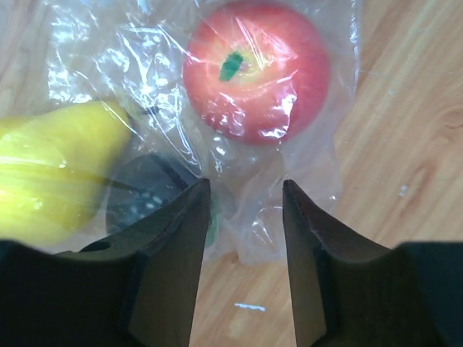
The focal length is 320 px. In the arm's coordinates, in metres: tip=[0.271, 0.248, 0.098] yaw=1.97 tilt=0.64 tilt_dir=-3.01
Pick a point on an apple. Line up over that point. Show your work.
Apple: at (255, 69)
Where the gripper would land: (229, 147)
Error right in the picture ≈ 0.010 m
Error up in the picture ≈ 0.052 m
Picture right, in the arm's axes = (cos(yaw), sin(yaw)) = (cos(1.97), sin(1.97)) = (-0.389, 0.921)
Picture up, in the arm's axes = (-sin(yaw), cos(yaw)) = (-0.921, -0.389)
Move = error right × picture right + error up × picture up = 0.010 × (-0.389, 0.921) + 0.052 × (-0.921, -0.389) = (-0.052, -0.011) m
New position = tip + move = (0.271, 0.248) + (-0.052, -0.011) = (0.219, 0.237) m
Distance to move = √((-0.052)² + (-0.011)²) = 0.053 m
Lined up before the move (within 0.02 m)? 0.053 ≥ 0.02, so no
